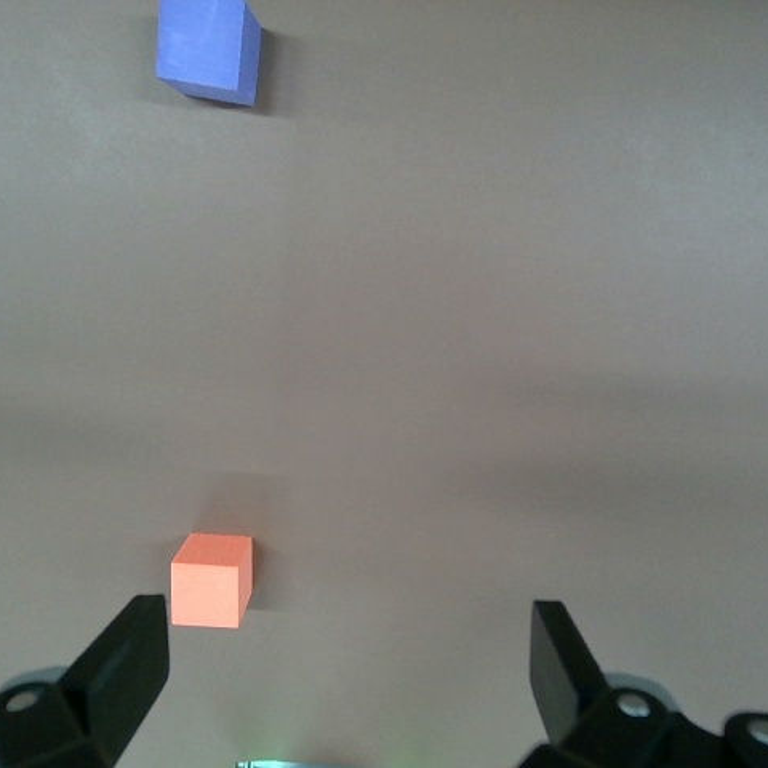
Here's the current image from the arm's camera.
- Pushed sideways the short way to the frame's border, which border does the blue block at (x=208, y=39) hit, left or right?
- Left.
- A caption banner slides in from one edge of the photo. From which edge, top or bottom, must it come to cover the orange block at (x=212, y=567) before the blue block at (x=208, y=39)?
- Bottom.
